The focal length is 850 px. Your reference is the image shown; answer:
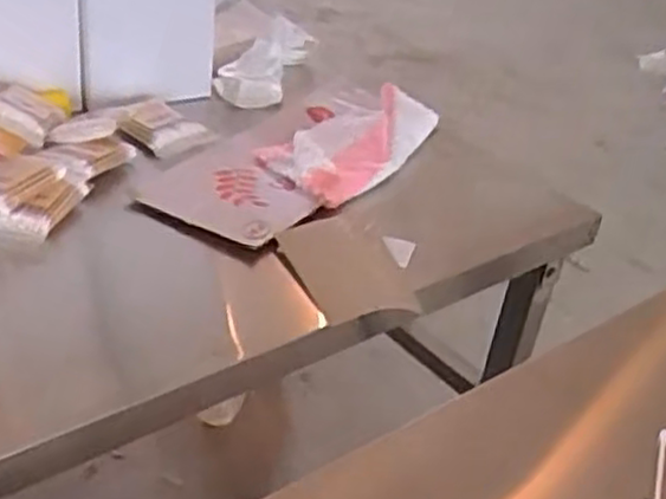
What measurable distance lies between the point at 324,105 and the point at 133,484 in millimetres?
581

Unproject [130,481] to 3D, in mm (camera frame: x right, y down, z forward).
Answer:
(-268, 309, 1117)

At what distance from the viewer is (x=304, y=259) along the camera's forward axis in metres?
0.663

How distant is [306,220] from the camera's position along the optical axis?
672 millimetres

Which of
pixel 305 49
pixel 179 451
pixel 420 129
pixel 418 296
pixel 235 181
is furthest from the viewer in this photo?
pixel 179 451

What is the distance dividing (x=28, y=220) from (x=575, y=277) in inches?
50.11

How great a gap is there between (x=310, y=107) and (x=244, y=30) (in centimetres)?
19.4

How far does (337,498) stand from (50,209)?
3.942 ft

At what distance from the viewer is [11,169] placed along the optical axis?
648 millimetres

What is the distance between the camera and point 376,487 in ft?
5.765

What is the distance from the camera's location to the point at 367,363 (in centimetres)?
129.0

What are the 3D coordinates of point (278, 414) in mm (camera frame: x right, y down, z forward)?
(-74, 223, 1146)

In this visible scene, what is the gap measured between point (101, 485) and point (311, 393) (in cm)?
34.7

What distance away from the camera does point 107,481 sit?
111.3cm

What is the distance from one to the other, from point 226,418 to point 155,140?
485 millimetres

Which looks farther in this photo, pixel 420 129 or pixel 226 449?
pixel 226 449

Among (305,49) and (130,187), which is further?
(305,49)

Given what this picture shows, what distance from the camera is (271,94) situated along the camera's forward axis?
874 mm

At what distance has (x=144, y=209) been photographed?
68.3 cm

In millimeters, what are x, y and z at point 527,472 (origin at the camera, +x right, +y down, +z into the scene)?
(376, 433, 1673)

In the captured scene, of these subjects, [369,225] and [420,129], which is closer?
[369,225]

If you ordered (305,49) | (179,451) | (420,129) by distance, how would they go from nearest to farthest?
1. (420,129)
2. (305,49)
3. (179,451)

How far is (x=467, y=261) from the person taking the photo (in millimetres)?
674
